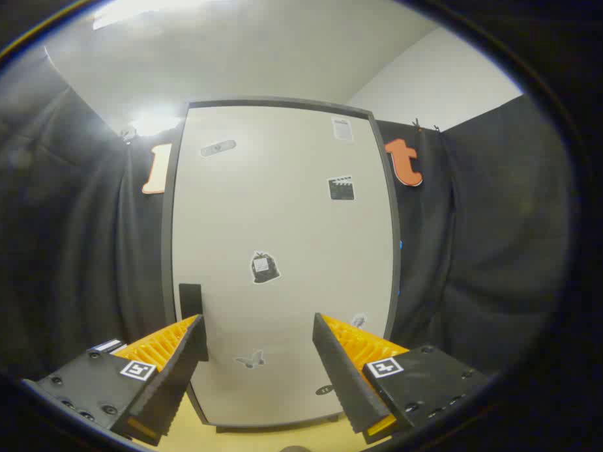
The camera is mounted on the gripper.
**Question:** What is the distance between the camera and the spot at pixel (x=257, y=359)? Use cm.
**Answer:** ~24.4 cm.

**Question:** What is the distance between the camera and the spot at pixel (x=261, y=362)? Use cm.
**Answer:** ~24.4 cm.

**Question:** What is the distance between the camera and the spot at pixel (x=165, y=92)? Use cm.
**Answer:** ~118.0 cm.

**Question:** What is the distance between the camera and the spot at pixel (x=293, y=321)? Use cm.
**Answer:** ~26.5 cm.

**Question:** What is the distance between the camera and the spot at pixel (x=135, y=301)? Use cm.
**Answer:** ~62.2 cm.

